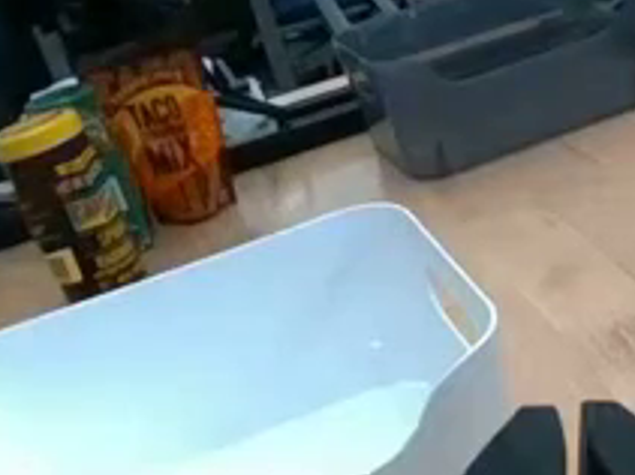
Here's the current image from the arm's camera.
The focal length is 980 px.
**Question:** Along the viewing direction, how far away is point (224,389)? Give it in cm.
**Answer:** 40

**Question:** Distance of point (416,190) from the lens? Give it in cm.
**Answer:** 61

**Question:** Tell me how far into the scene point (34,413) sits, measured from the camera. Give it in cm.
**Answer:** 39

